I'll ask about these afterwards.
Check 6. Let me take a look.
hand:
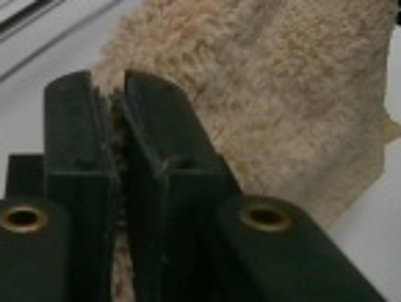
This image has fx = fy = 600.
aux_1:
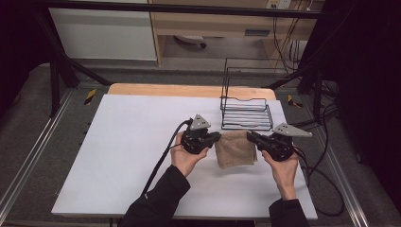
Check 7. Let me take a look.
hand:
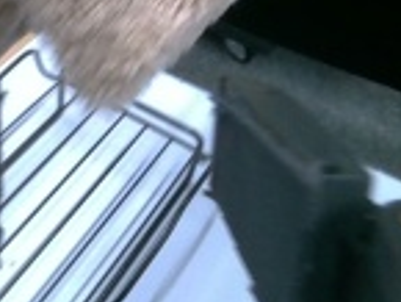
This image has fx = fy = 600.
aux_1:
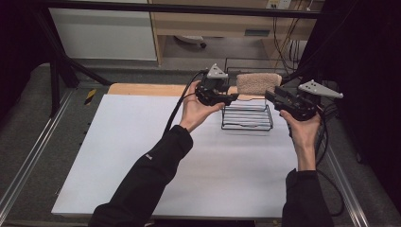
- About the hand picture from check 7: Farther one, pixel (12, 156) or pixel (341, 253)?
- pixel (12, 156)
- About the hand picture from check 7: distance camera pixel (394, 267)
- about 2.7 inches
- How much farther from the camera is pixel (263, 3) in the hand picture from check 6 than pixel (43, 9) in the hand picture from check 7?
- 1.2 inches
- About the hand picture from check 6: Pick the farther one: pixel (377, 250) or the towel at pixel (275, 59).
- pixel (377, 250)
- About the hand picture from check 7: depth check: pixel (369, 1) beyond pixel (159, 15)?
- yes
